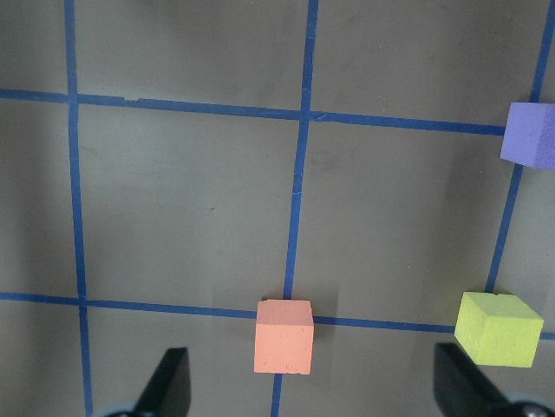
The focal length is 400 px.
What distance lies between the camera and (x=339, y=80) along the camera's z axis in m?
0.42

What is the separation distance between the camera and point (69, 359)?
0.51 meters

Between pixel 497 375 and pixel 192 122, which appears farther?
pixel 497 375

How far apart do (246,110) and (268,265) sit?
0.581 ft

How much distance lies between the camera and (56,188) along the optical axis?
451 mm

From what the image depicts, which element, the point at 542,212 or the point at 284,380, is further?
the point at 284,380

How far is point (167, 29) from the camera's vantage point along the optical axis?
406 millimetres

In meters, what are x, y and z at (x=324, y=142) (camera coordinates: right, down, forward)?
(0.049, -0.071, 0.434)

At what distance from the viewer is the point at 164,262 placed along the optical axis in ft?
1.55

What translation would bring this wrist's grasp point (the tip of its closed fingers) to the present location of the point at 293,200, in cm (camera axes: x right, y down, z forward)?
(0.4, -6.7, 29.1)

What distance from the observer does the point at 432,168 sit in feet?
1.45

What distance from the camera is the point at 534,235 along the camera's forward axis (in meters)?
0.46

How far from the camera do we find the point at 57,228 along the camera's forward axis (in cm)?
46.3

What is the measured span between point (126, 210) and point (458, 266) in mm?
388

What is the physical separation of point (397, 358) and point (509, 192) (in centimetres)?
23.8

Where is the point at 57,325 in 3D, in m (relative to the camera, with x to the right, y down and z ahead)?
(-0.273, 0.144, 0.495)

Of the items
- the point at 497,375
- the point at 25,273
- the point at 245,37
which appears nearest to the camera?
the point at 245,37

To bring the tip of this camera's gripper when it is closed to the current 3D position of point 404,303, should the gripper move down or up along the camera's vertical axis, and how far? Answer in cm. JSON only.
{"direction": "down", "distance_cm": 5.6}

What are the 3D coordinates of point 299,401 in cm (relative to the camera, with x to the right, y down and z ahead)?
(2.6, 24.9, 52.1)

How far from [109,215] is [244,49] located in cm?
23.6

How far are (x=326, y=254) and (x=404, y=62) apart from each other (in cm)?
22.1

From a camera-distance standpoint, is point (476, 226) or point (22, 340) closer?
point (476, 226)

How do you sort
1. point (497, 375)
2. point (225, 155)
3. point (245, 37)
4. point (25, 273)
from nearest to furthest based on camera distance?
point (245, 37)
point (225, 155)
point (25, 273)
point (497, 375)

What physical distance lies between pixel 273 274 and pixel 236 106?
0.640 ft

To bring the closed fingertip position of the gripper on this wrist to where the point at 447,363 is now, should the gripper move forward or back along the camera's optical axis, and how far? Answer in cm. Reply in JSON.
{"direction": "back", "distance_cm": 2.7}

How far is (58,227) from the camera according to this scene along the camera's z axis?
462 mm

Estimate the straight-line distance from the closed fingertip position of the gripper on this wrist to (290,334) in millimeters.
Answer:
277
